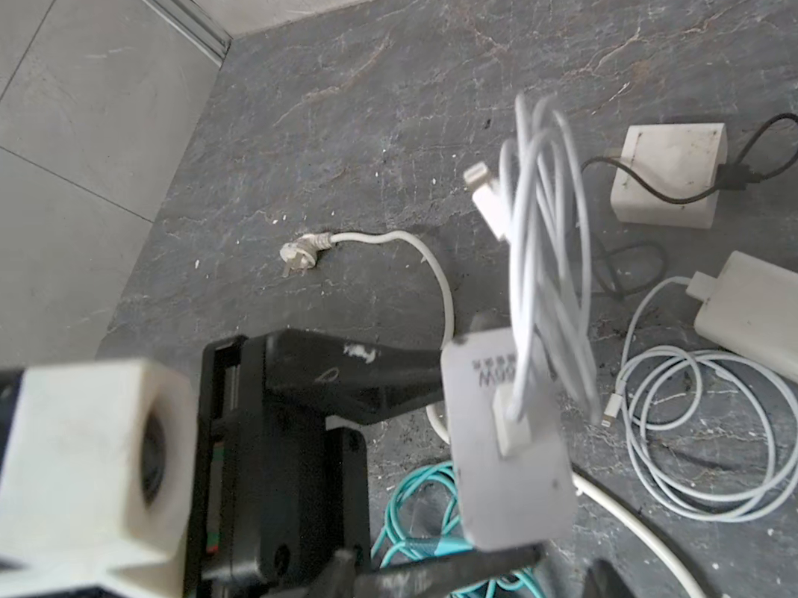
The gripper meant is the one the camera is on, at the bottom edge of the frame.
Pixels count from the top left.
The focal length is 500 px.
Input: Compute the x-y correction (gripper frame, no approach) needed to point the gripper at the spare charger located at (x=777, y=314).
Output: Move 157 millimetres to the right and 35 millimetres down.
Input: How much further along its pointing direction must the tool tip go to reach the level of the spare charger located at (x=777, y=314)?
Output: That'd be 156 millimetres.
